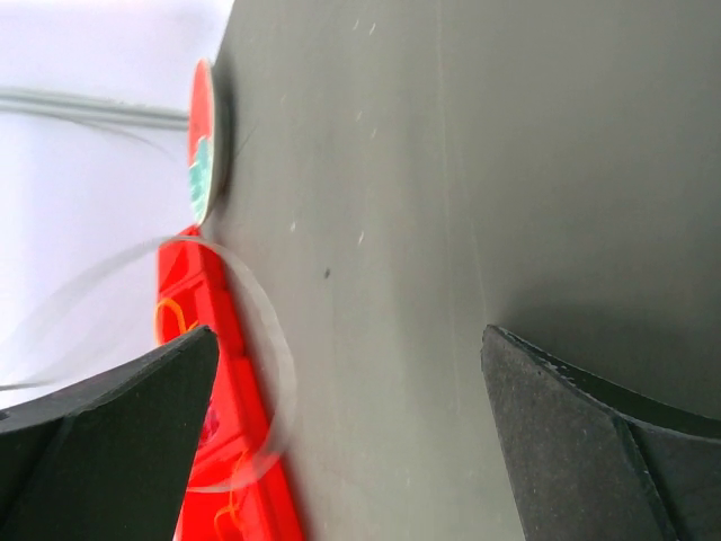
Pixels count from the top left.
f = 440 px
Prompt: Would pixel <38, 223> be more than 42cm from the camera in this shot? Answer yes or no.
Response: yes

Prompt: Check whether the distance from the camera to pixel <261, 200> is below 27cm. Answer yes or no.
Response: no

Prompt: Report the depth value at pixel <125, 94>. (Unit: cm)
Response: 77.7cm

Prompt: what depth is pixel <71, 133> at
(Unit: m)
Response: 0.789m

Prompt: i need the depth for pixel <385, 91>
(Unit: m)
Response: 0.215m

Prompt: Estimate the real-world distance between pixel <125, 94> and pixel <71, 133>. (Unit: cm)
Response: 12.4cm

